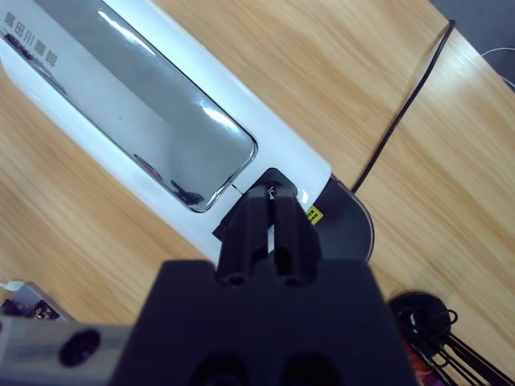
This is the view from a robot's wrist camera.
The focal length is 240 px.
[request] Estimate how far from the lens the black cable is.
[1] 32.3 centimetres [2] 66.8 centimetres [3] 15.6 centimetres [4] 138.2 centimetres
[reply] 1
